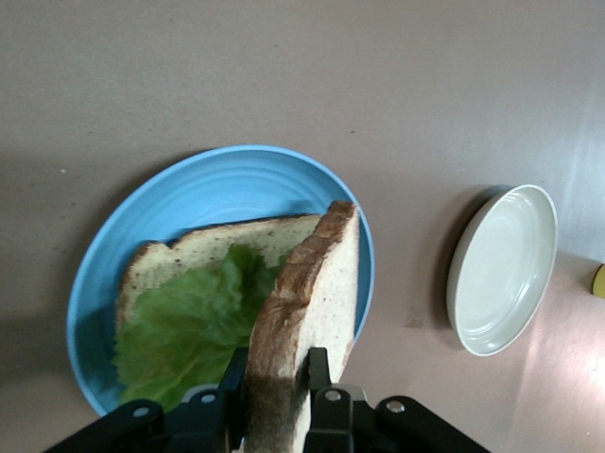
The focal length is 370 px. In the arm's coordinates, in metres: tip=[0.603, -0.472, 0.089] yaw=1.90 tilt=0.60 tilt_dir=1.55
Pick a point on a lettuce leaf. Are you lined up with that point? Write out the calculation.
Lettuce leaf: at (190, 326)
Spot straight below the gripper: (236, 319)
Error right in the picture ≈ -0.025 m
Error up in the picture ≈ 0.002 m
Picture right, in the arm's axes = (cos(yaw), sin(yaw)) = (cos(1.90), sin(1.90)) = (-0.323, 0.946)
Picture up, in the arm's axes = (-sin(yaw), cos(yaw)) = (-0.946, -0.323)
Move = error right · picture right + error up · picture up = -0.025 · (-0.323, 0.946) + 0.002 · (-0.946, -0.323) = (0.006, -0.024) m
Target = tip + move = (0.603, -0.472) + (0.006, -0.024) = (0.609, -0.496) m
Distance to move = √(0.006² + (-0.024)²) = 0.025 m
Lined up (within 0.02 m)? 0.025 ≥ 0.02, so no
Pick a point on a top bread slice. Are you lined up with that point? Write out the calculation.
Top bread slice: at (312, 312)
Spot straight below the gripper: (236, 319)
Error right in the picture ≈ 0.007 m
Error up in the picture ≈ 0.033 m
Picture right, in the arm's axes = (cos(yaw), sin(yaw)) = (cos(1.90), sin(1.90)) = (-0.323, 0.946)
Picture up, in the arm's axes = (-sin(yaw), cos(yaw)) = (-0.946, -0.323)
Move = error right · picture right + error up · picture up = 0.007 · (-0.323, 0.946) + 0.033 · (-0.946, -0.323) = (-0.033, -0.004) m
Target = tip + move = (0.603, -0.472) + (-0.033, -0.004) = (0.570, -0.476) m
Distance to move = √((-0.033)² + (-0.004)²) = 0.033 m
Lined up (within 0.02 m)? 0.033 ≥ 0.02, so no
